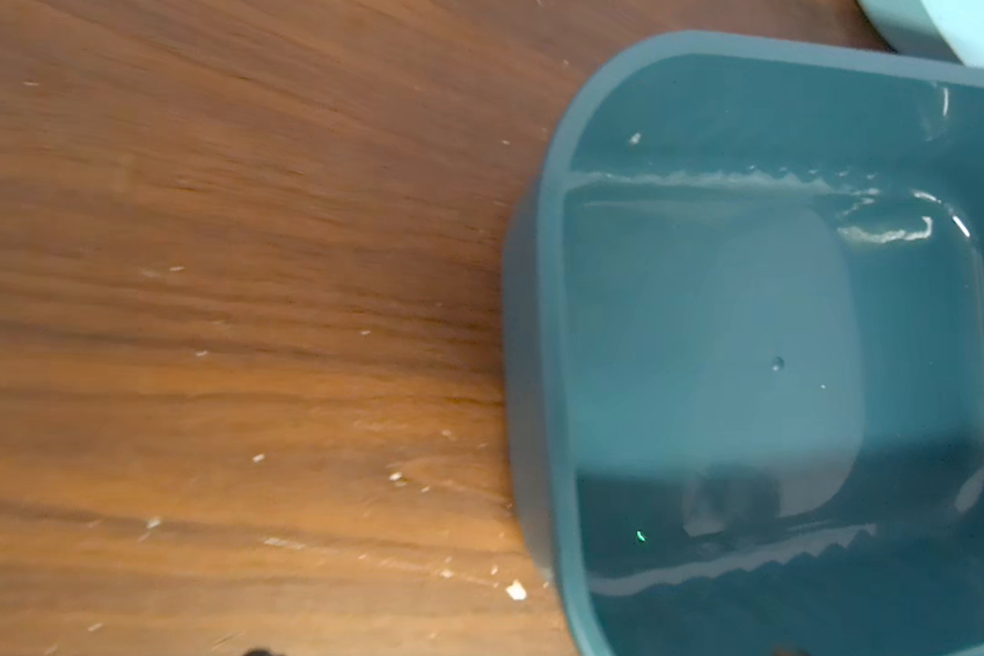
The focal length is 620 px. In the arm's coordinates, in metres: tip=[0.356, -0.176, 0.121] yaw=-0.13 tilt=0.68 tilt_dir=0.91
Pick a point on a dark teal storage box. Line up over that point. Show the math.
Dark teal storage box: pixel (845, 387)
Going straight down, the gripper lands at: (392, 511)
Offset right in the image: about 0.179 m
Offset up in the image: about 0.034 m
Image right, in the arm's axes = (cos(yaw), sin(yaw)) = (cos(-0.13), sin(-0.13)) = (0.992, -0.130)
Image up, in the arm's axes = (-sin(yaw), cos(yaw)) = (0.130, 0.992)
Move = offset right * image right + offset up * image up = 0.179 * (0.992, -0.130) + 0.034 * (0.130, 0.992) = (0.182, 0.010) m
New position = tip + move = (0.356, -0.176) + (0.182, 0.010) = (0.538, -0.166) m
Distance to move = sqrt(0.182^2 + 0.010^2) = 0.182 m
Lined up to begin with (within 0.02 m)? 0.182 >= 0.02, so no
